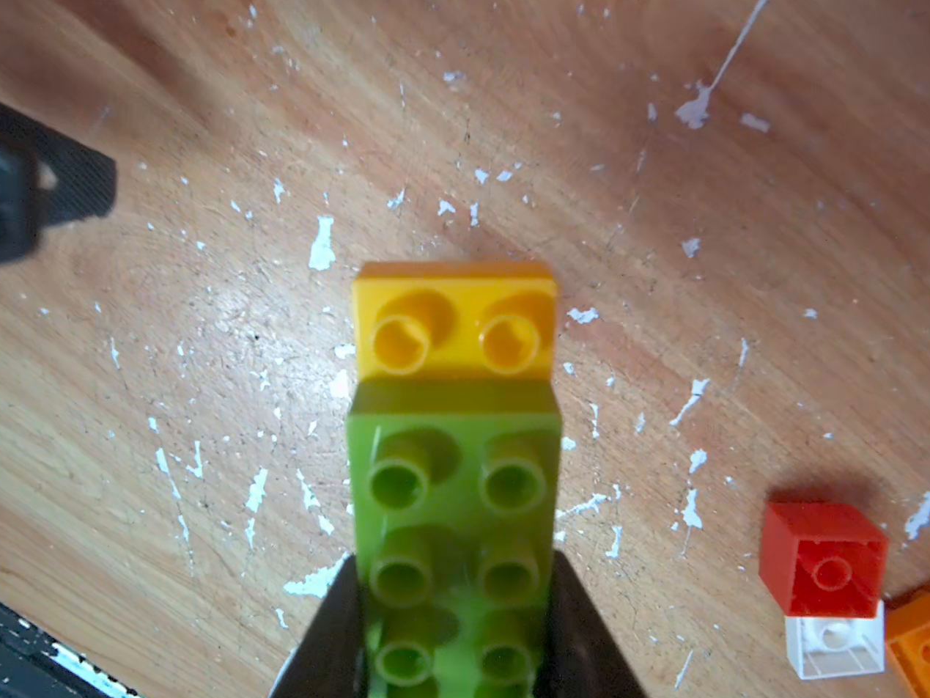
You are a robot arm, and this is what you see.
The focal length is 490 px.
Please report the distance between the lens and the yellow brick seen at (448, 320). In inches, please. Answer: 3.0 inches
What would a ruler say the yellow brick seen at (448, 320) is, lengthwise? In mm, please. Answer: 31 millimeters
